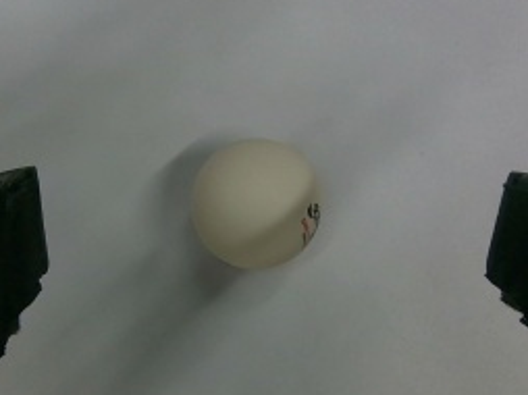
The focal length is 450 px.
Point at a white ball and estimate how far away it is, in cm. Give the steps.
Position in the image: (256, 186)
Opposite edges: (192, 203), (319, 203)
Size in the image = 319 - 192 = 127 px
Real size: about 3.6 cm
Distance from the camera = focal length * real size / size in the image = 450 * 3.6 / 127 = 12.8 cm
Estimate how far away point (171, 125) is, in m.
0.162
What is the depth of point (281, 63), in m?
0.167
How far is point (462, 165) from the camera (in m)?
0.167
